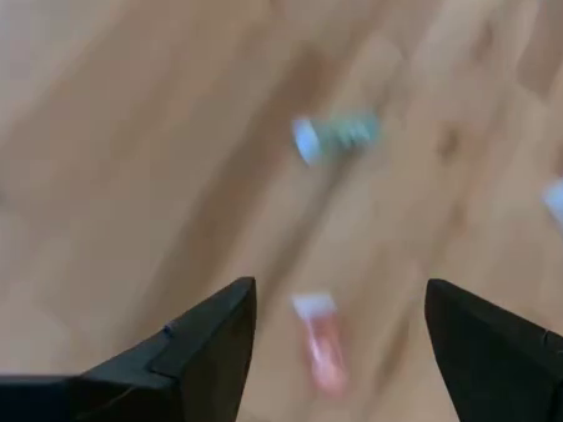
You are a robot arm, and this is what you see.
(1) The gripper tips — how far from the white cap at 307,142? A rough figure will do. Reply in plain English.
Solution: approx 216 mm
